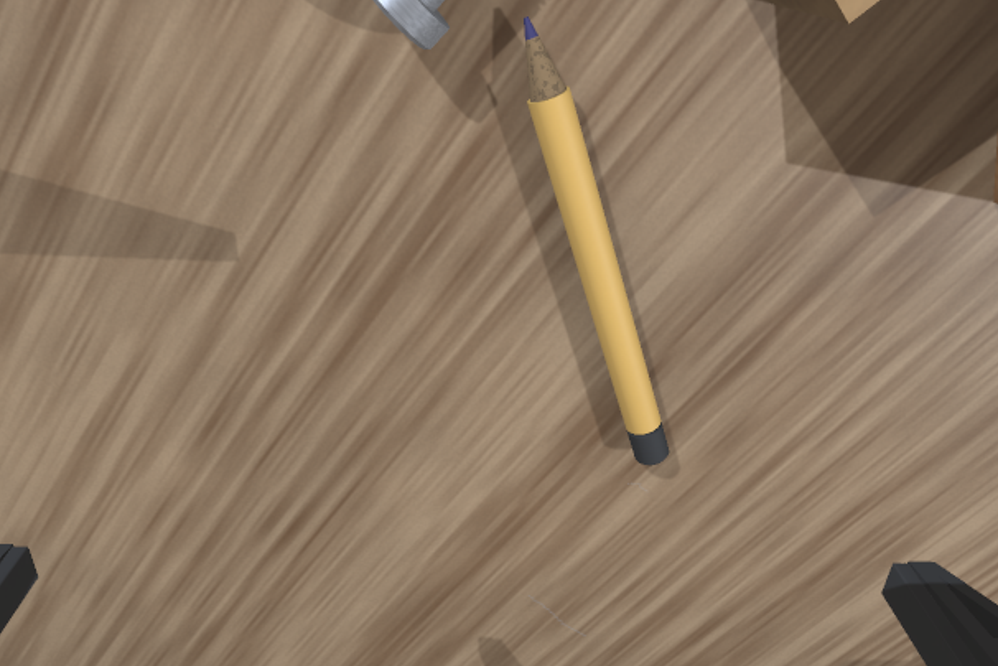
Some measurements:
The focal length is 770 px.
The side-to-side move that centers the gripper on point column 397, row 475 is 0.6 inches left.
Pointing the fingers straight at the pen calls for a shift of 1.0 inches right and 0.6 inches up.
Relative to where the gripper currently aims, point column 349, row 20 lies 0.8 inches left and 2.2 inches up.
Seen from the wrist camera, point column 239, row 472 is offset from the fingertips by 2.2 inches left.
